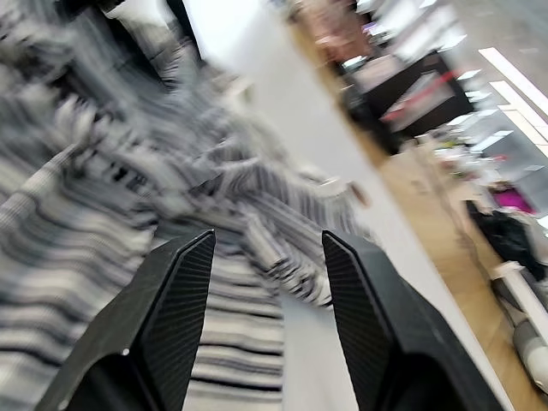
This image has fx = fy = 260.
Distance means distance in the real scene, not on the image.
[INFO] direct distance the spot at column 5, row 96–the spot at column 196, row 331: 15.6 cm
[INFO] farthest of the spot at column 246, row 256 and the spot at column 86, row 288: the spot at column 246, row 256
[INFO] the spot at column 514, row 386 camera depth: 39.3 cm
